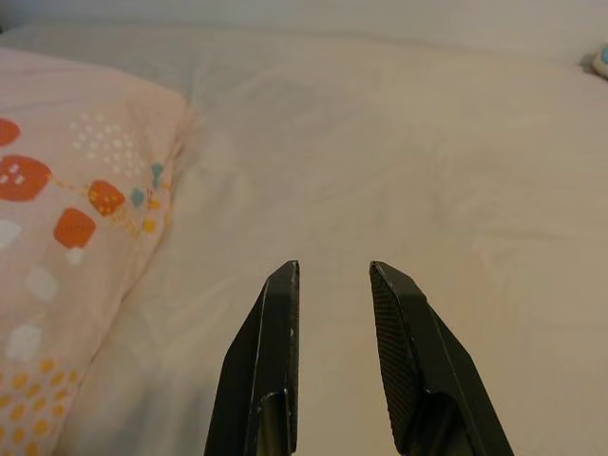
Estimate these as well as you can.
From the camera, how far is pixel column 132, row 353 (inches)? That's 10.1 in.
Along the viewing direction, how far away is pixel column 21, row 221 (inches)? 9.1 in, roughly.
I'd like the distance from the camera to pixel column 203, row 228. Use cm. 34.2 cm.
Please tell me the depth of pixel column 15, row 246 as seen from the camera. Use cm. 22.3 cm or so.
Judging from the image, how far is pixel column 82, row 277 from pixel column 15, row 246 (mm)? Estimated: 43 mm.
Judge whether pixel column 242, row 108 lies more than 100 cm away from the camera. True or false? False
